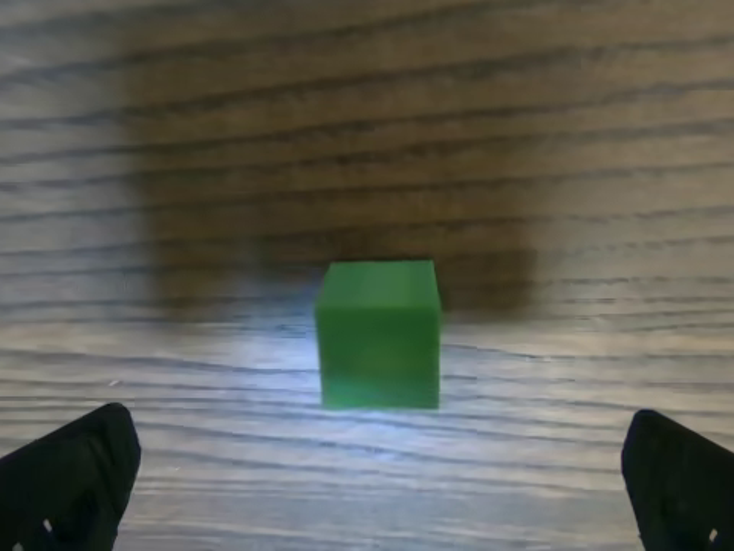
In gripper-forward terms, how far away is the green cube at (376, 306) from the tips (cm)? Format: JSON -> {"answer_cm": 1.5}
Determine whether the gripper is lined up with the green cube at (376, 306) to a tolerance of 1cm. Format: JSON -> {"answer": false}
